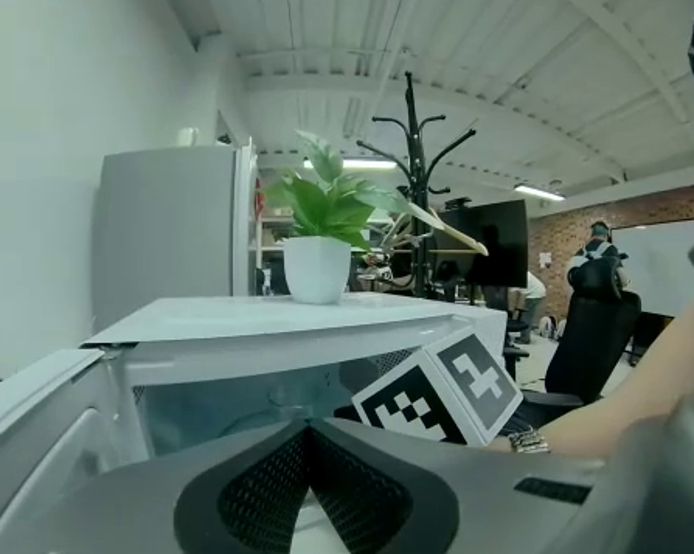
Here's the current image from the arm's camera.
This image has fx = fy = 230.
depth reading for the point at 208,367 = 13.6 cm
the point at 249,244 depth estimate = 70.4 cm
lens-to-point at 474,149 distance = 313.6 cm
